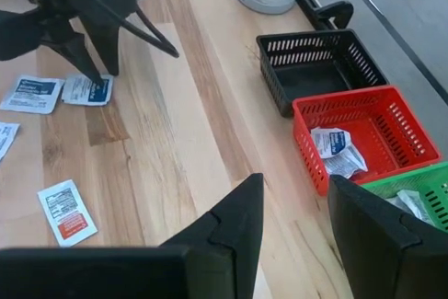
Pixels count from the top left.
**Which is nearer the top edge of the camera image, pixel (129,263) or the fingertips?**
The fingertips.

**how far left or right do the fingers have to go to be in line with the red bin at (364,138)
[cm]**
11.9 cm right.

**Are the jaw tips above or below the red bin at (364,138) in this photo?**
Below.

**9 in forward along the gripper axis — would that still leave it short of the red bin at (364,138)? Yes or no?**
Yes.

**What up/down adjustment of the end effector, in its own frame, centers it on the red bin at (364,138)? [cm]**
9.1 cm down.

